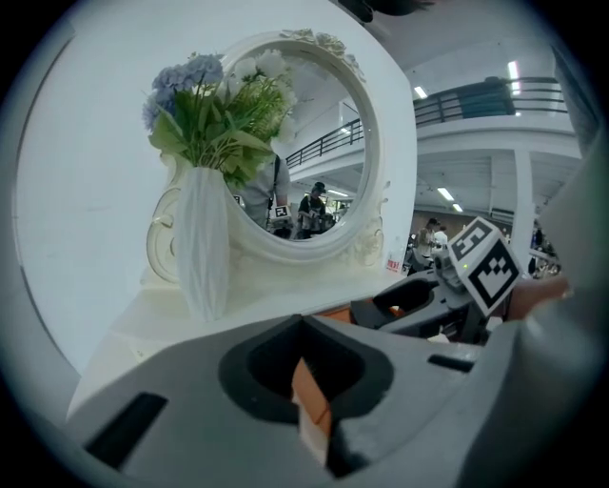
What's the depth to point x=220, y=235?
about 17 cm
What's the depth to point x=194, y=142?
about 13 cm
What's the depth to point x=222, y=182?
about 16 cm
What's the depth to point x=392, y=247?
about 52 cm
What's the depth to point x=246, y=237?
about 26 cm
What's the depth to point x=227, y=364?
about 4 cm
